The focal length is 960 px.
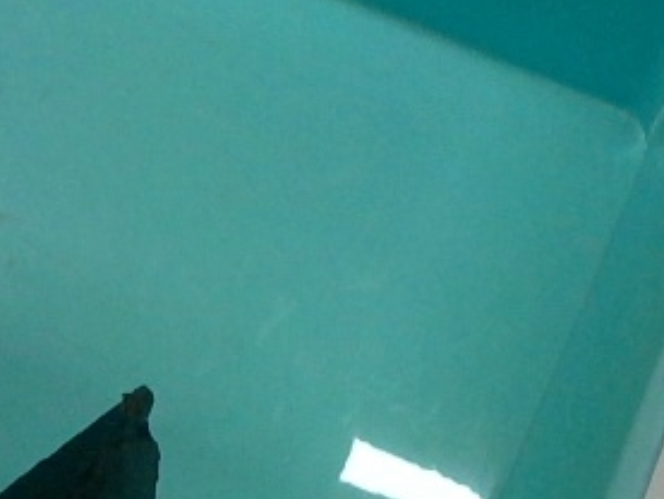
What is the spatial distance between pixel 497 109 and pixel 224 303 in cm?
7.7

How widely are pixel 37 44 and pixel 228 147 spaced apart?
0.055 meters

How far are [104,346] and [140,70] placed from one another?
0.220 ft

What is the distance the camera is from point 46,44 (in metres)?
0.240

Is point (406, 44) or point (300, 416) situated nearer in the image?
point (300, 416)

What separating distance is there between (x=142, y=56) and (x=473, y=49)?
7.9cm

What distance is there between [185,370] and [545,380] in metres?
0.076

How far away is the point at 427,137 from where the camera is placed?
8.76 inches

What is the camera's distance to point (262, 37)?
0.235m

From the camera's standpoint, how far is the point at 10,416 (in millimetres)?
208

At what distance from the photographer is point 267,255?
21.5 cm

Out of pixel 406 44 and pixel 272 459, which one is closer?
pixel 272 459

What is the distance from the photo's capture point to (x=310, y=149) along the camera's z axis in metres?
0.224

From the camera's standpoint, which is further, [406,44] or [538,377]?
[406,44]

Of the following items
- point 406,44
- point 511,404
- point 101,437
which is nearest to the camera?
point 101,437

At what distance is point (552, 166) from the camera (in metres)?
0.217

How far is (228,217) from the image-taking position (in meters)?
0.219

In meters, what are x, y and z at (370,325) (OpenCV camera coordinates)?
(0.009, 0.016, 0.208)

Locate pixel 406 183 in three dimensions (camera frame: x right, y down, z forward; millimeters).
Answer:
(17, -15, 219)

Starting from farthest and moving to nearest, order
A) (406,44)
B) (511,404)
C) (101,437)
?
(406,44)
(511,404)
(101,437)

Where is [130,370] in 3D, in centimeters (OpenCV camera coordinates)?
(-4.1, 2.5, 20.9)

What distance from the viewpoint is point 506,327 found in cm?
20.6

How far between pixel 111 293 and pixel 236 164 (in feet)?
0.129
